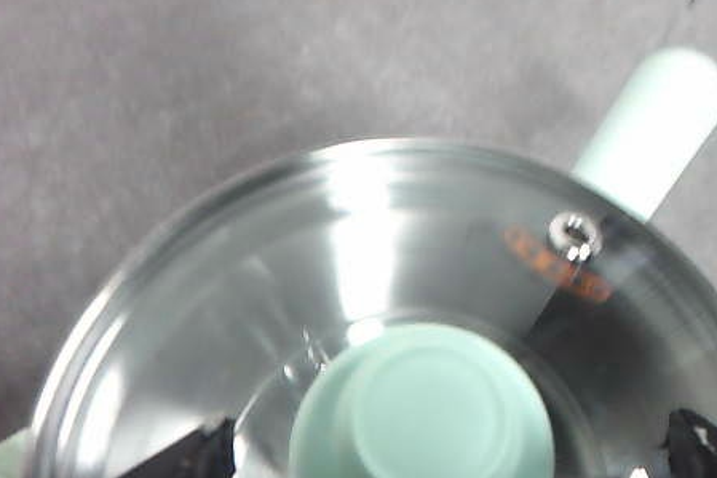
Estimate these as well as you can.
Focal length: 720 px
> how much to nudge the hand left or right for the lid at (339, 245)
Probably 2.9 centimeters to the left.
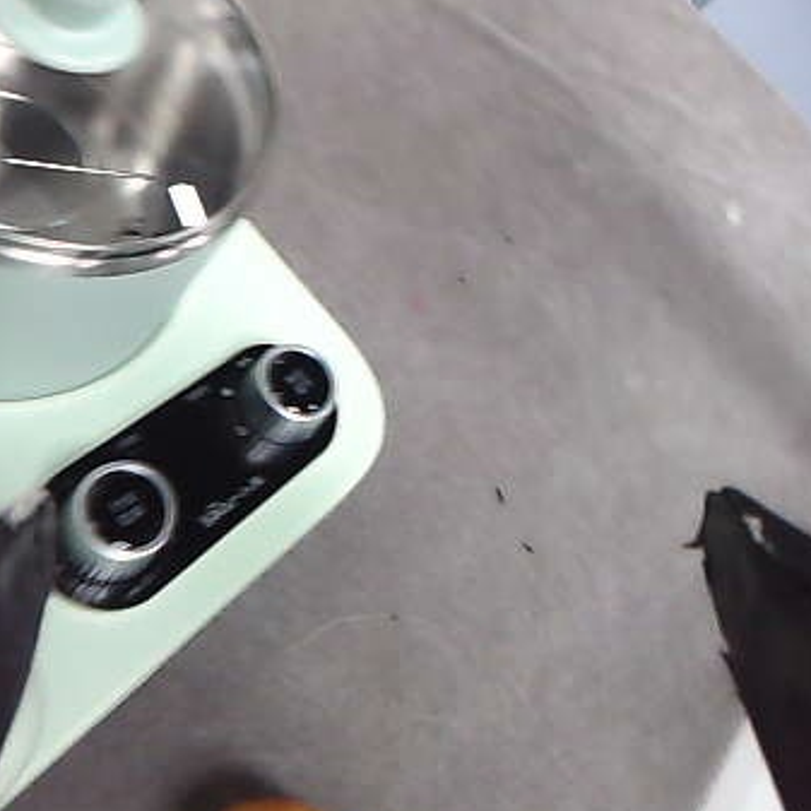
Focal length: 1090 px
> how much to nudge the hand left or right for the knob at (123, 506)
Probably 8.2 centimeters to the left.
